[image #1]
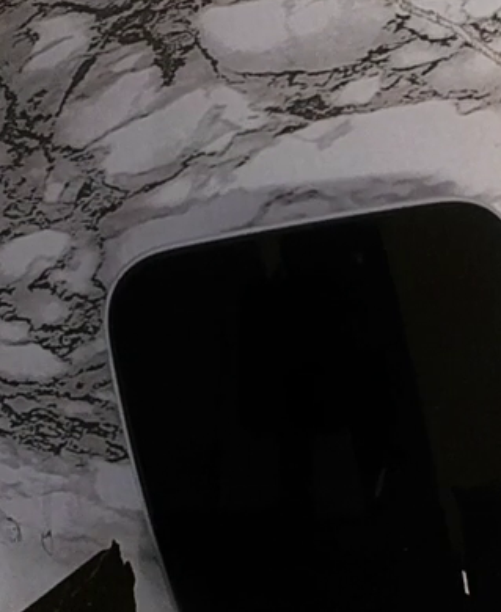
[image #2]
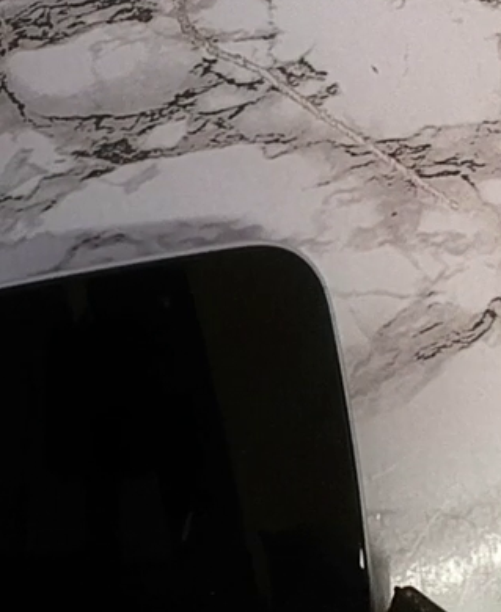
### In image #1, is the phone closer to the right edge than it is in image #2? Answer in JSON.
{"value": "yes"}

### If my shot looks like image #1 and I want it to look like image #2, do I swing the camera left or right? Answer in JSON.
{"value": "right"}

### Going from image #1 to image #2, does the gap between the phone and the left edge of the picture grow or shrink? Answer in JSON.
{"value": "shrink"}

